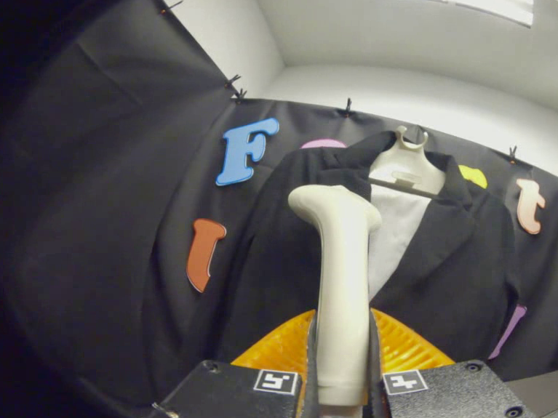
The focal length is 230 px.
Say which is more distant from the camera: the spot at column 491, row 242 or the spot at column 473, row 98.

the spot at column 473, row 98

Along the viewing direction, how far away is the spot at column 347, row 136 (m)? No need to be exact.

0.90 m

From where this photo was taken, how far away is the spot at column 507, row 149 (m)? No need to be exact.

0.72 m

camera distance: the spot at column 284, row 44 less than the spot at column 372, row 243?

no

the depth at the spot at column 321, row 155 (m)? No need to be exact.

0.32 m

